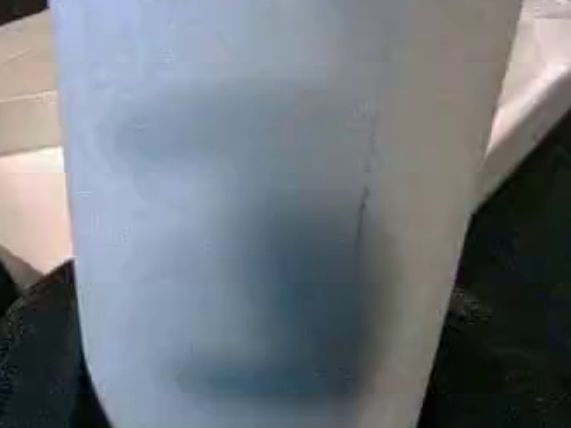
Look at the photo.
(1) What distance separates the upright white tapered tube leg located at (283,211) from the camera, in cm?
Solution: Close to 6.0 centimetres.
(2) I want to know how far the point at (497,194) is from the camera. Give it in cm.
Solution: Looks like 37.7 centimetres.
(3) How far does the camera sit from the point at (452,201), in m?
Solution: Around 0.067 metres.
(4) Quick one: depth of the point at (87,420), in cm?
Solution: 7.8 centimetres, roughly.
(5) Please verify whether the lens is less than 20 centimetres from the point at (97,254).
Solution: yes
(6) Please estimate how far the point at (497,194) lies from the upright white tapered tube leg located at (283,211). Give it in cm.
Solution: Estimated: 33.6 centimetres.
